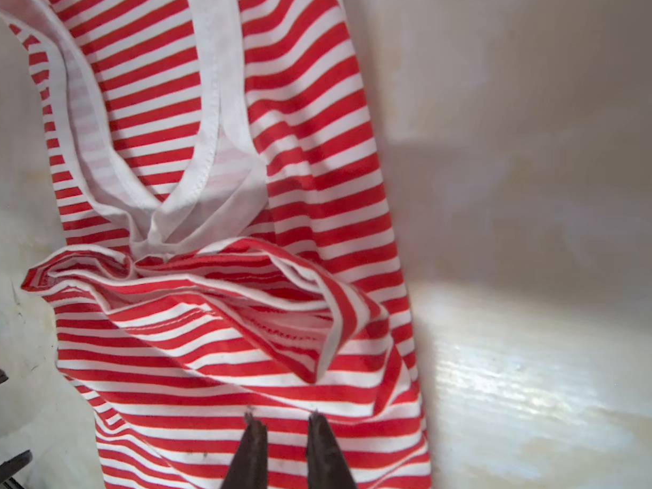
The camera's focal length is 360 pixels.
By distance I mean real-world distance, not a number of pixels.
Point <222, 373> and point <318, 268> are seven centimetres apart.
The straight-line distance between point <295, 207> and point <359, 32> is six centimetres.
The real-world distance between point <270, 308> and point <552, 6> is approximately twelve centimetres.
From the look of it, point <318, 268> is twelve centimetres from the camera.
